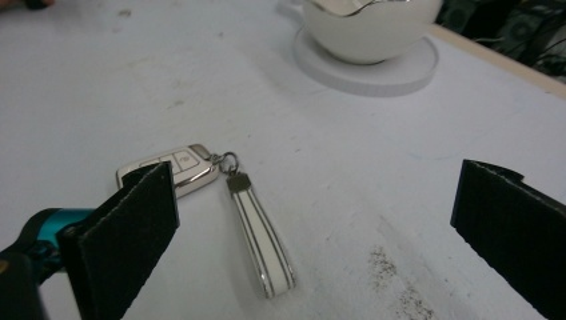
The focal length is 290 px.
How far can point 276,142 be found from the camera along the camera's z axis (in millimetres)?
247

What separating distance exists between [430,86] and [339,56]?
10.2 centimetres

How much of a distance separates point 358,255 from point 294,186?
6.6 centimetres

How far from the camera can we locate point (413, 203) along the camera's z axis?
0.684 ft

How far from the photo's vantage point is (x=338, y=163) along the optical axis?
0.763 ft

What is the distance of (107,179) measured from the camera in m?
0.217

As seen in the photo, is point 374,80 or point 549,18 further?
point 549,18

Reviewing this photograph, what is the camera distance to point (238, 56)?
0.339 meters

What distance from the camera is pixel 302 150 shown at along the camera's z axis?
0.241 m

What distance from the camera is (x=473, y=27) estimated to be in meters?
1.327

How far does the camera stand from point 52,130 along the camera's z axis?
250 millimetres

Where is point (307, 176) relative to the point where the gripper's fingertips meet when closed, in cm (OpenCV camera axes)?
(1.0, 0.7, 11.1)

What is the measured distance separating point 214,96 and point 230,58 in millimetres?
75

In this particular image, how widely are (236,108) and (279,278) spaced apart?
167mm

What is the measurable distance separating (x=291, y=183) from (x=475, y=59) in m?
0.298

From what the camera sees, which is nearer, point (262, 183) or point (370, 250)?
point (370, 250)

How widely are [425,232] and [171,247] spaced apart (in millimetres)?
166

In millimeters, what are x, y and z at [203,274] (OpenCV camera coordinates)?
(-47, 68, 172)

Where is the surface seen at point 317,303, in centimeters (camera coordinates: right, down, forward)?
(1.9, 8.1, 16.3)

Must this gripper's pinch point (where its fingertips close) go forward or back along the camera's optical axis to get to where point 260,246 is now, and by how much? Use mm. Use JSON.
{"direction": "forward", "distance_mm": 60}

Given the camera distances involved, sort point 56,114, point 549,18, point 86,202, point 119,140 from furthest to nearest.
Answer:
point 549,18
point 56,114
point 119,140
point 86,202

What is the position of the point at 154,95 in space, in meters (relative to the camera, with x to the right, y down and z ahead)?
(-0.127, -0.064, 0.286)

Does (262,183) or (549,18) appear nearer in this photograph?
(262,183)

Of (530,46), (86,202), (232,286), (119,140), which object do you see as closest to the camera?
(232,286)

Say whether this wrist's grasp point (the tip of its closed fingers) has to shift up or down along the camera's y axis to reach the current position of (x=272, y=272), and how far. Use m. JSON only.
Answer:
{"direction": "down", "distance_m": 0.057}

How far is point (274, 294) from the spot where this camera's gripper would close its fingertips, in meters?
0.083

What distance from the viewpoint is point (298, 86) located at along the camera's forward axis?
302mm
